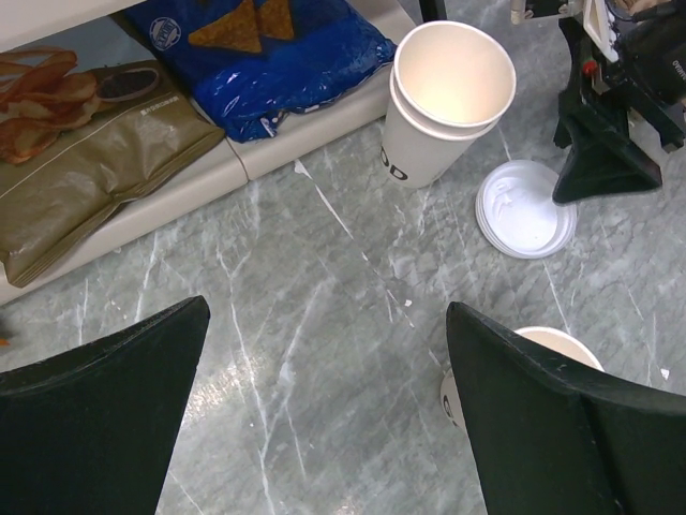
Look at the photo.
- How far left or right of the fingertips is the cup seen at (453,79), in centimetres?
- 8.8 cm to the right
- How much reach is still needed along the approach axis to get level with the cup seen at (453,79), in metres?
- 0.225 m
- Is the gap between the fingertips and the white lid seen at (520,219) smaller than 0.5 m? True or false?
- true
